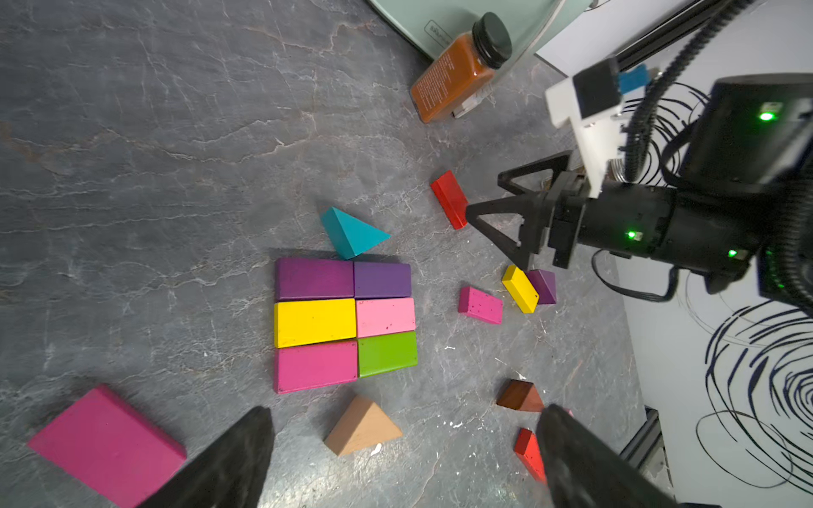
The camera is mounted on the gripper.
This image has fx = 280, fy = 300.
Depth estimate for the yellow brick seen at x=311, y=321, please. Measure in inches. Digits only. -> 8.4
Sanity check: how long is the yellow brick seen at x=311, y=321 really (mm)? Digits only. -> 61
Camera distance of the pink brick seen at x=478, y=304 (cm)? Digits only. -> 32.6
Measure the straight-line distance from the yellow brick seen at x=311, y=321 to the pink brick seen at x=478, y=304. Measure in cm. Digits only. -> 19.1
